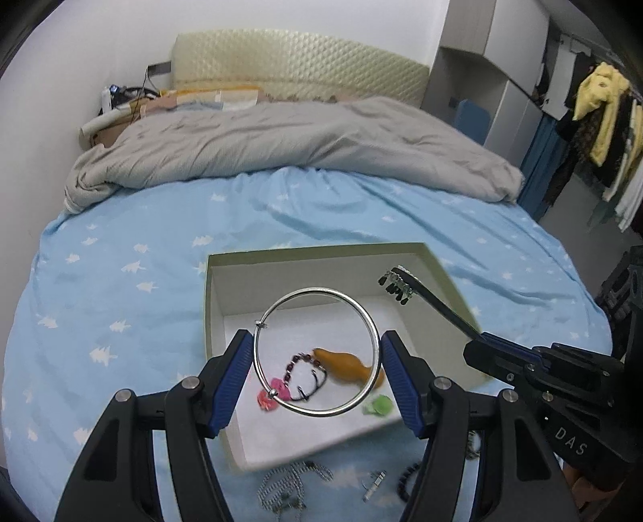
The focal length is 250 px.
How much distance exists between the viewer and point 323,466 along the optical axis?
191 millimetres

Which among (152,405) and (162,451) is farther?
(162,451)

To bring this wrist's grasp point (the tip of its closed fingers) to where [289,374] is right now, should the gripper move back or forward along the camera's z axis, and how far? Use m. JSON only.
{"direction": "forward", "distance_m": 0.125}

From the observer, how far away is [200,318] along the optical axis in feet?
0.931

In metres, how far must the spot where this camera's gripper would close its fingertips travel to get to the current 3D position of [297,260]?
0.123

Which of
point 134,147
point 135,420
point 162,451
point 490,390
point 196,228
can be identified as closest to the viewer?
point 135,420

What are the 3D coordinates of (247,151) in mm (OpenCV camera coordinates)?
(-158, -273, 507)

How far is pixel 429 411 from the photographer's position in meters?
0.066

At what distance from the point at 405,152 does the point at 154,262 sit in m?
0.677

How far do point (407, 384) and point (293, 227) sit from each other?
36.0 cm

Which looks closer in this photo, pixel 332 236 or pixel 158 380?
pixel 158 380

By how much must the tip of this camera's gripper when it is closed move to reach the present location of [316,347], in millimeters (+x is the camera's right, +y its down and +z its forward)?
(0, 57, 155)

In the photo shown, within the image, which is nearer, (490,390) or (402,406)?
(402,406)

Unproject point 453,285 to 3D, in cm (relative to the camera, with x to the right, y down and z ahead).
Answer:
(15.0, 1.7, 24.0)

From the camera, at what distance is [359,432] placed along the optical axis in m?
0.223

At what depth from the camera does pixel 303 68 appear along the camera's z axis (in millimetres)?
1176

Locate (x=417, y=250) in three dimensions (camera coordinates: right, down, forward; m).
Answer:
(0.124, -0.024, 0.285)

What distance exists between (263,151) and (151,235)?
1.029ft

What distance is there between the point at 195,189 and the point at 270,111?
60.3 centimetres

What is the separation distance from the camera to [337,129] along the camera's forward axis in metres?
0.575

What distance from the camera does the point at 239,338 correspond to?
0.108 meters

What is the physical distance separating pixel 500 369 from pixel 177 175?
0.616m

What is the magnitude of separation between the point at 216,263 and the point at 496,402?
0.227 m

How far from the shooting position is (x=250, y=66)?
108.6 centimetres

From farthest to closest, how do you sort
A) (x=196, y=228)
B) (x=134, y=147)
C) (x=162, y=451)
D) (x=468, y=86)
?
1. (x=468, y=86)
2. (x=134, y=147)
3. (x=196, y=228)
4. (x=162, y=451)

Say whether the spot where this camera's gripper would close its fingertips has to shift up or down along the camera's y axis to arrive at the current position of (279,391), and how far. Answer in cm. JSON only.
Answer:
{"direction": "down", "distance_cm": 9.2}

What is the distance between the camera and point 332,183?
0.561 m
